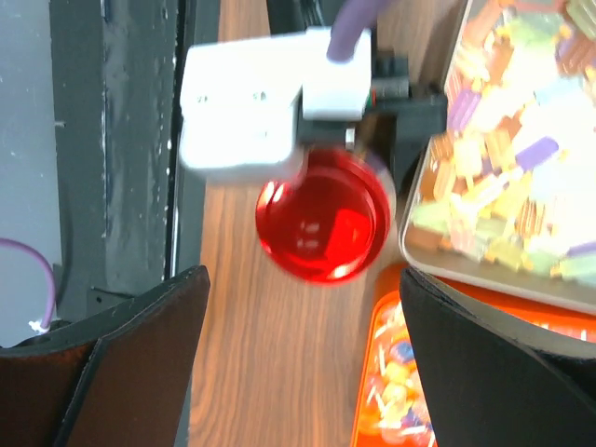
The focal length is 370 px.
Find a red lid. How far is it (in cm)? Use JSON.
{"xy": [323, 225], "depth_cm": 16.5}
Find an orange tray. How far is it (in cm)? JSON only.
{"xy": [570, 323], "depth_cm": 24.1}
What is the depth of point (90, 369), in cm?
6.9
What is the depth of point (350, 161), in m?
0.157
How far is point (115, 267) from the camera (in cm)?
36.3
